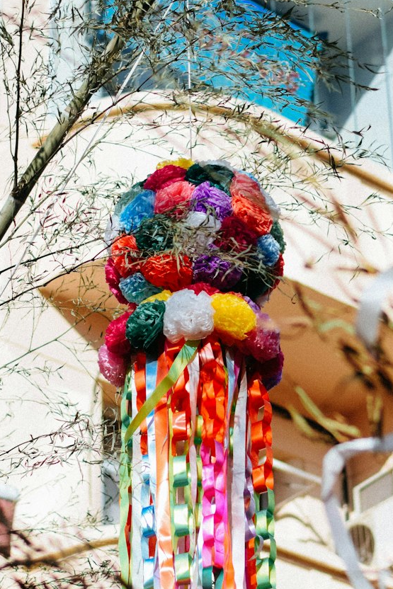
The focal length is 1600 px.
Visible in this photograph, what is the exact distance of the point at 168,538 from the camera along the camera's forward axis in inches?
175

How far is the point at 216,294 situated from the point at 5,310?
2608 mm

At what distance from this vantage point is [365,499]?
8900mm

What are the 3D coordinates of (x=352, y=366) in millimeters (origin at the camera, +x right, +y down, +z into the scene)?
(239, 110, 2445)

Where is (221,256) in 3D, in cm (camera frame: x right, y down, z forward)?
(8, -11, 472)

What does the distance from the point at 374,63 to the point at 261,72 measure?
5789mm

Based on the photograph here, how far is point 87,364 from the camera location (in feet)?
25.7

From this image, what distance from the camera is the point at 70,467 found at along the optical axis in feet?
24.1

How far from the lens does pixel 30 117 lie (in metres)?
7.61

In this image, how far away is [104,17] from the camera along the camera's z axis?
4.79 meters

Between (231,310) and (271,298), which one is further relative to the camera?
(271,298)

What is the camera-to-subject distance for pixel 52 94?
4.25 metres

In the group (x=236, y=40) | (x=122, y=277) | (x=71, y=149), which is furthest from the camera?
(x=71, y=149)

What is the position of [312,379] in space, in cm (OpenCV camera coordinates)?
(64, 47, 886)

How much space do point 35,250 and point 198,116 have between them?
117 cm

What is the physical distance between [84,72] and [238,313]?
2.89ft

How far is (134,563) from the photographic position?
449cm

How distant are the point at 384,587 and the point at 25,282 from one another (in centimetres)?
265

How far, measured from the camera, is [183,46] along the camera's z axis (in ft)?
14.3

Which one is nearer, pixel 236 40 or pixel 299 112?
pixel 236 40

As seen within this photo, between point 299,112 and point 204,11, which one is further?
point 299,112

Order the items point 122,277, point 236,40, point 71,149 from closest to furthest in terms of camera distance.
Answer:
point 236,40 → point 122,277 → point 71,149

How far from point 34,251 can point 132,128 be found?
98 cm
